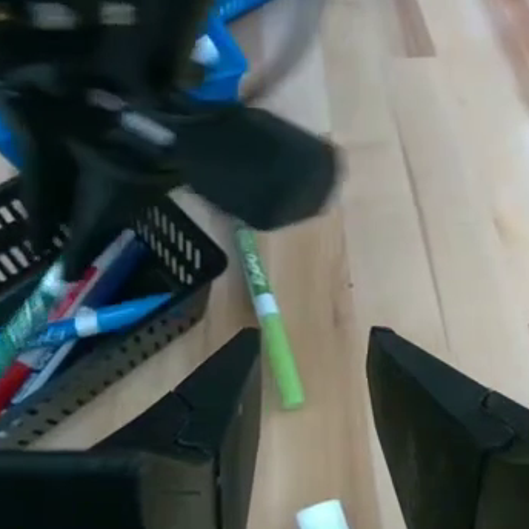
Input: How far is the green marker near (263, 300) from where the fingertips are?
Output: ~14.3 cm.
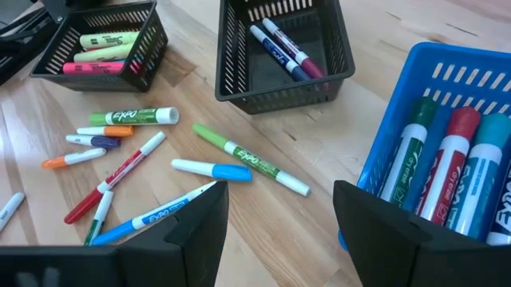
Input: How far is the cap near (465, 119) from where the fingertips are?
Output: ~16.6 cm.
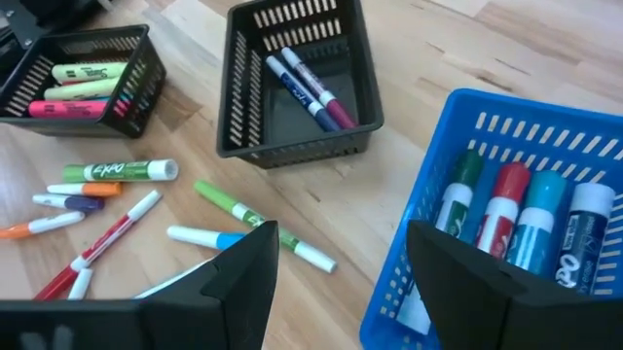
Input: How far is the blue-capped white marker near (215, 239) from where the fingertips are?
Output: ~15.3 cm.
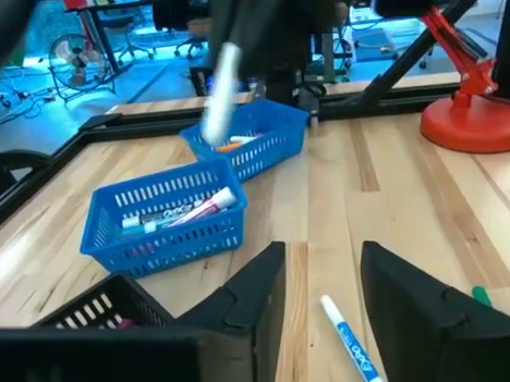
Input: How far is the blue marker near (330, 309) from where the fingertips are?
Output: ~19.1 cm.
